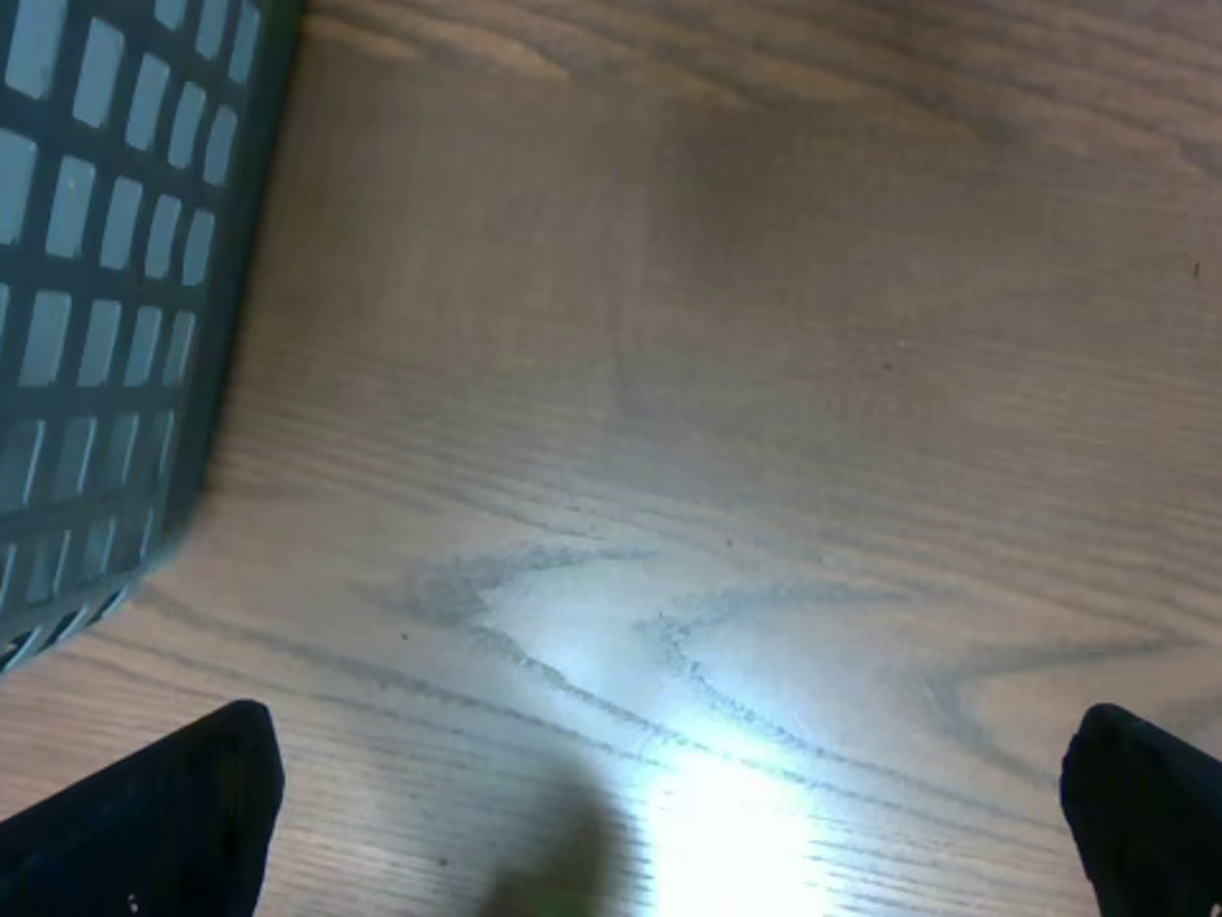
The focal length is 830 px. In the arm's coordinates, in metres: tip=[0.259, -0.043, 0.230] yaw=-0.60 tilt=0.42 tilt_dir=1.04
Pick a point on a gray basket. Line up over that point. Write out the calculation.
Gray basket: at (62, 118)
Where the gripper would land: (681, 521)
Offset right in the image ≈ -0.159 m
Offset up in the image ≈ 0.115 m
Image right, in the arm's axes = (cos(yaw), sin(yaw)) = (cos(-0.60), sin(-0.60)) = (0.825, -0.565)
Image up, in the arm's axes = (-sin(yaw), cos(yaw)) = (0.565, 0.825)
Move = offset right × image right + offset up × image up = -0.159 × (0.825, -0.565) + 0.115 × (0.565, 0.825) = (-0.066, 0.185) m
Target = tip + move = (0.259, -0.043) + (-0.066, 0.185) = (0.193, 0.142) m
Length of the move = √((-0.066)² + 0.185²) = 0.196 m
Lined up to begin with (within 0.02 m)? 0.196 ≥ 0.02, so no
